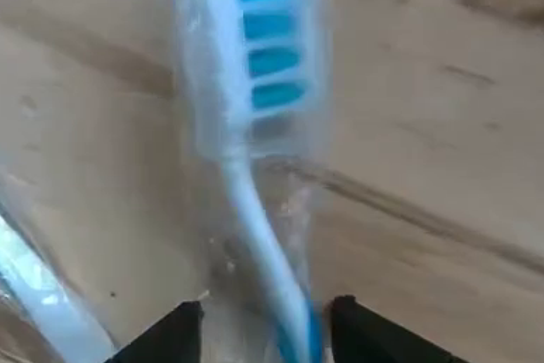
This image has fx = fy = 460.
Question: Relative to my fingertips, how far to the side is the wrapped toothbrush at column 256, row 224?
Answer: Left: 5 millimeters.

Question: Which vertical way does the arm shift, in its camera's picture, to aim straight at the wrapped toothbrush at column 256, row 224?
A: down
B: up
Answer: B

